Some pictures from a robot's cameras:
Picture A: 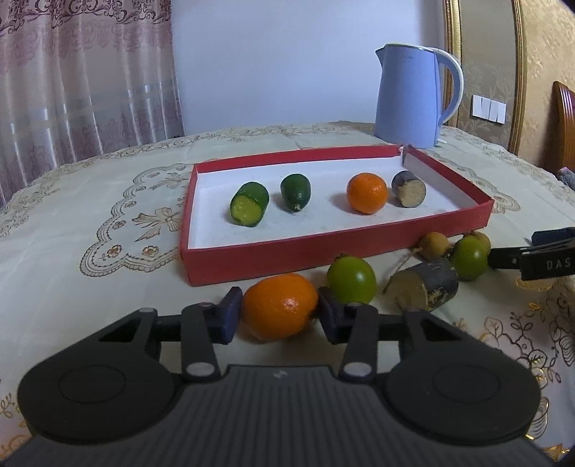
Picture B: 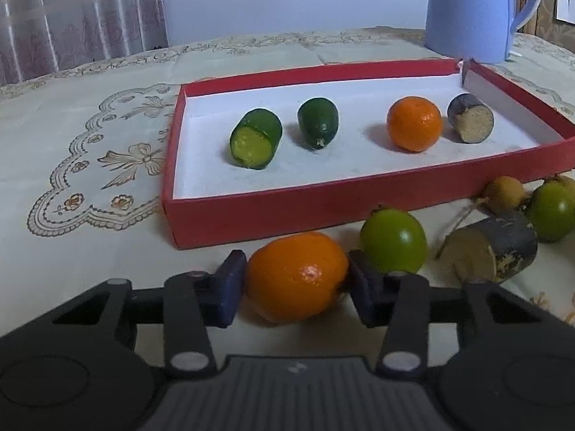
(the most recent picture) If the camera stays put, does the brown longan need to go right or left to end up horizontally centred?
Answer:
Left
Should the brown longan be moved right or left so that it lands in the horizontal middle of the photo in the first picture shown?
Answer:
Left
